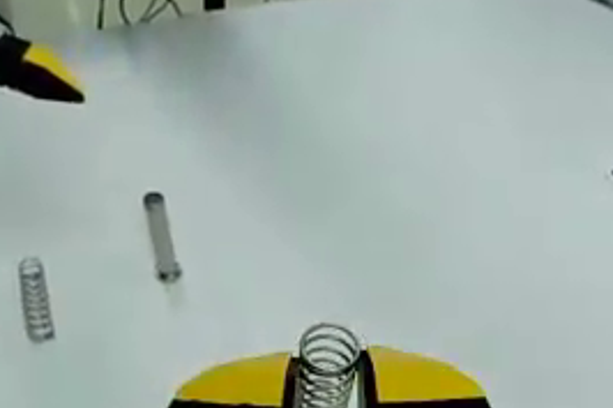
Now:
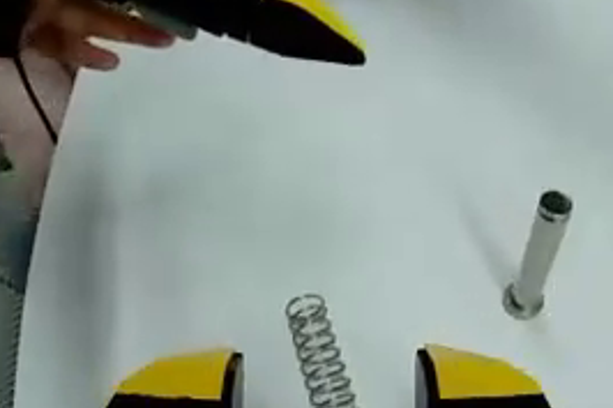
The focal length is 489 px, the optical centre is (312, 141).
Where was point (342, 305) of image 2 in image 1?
[58, 271]
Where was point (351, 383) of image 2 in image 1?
[55, 316]
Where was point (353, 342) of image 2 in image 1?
[61, 292]
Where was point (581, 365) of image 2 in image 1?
[205, 314]
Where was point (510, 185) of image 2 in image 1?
[187, 198]
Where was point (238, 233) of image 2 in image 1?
[4, 228]
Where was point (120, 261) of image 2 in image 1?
out of view
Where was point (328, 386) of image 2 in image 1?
[41, 316]
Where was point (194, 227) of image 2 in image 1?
out of view
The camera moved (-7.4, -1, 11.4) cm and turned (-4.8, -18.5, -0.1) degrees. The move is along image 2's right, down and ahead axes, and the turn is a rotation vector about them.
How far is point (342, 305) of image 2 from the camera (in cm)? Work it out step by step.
Same point in image 1: (58, 271)
Lens distortion: too large to triangulate
Depth: about 18.5 cm
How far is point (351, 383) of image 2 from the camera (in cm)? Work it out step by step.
Same point in image 1: (55, 316)
Lens distortion: too large to triangulate
Depth: about 15.7 cm
